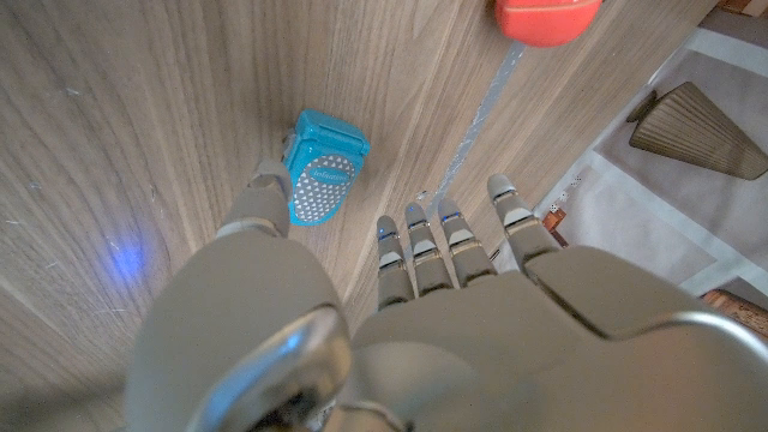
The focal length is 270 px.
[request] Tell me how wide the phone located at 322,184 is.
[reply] about 4.9 cm
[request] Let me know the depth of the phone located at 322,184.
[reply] about 18.8 cm
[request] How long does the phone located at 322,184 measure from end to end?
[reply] about 8.0 cm
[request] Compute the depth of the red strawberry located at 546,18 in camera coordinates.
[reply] about 15.8 cm
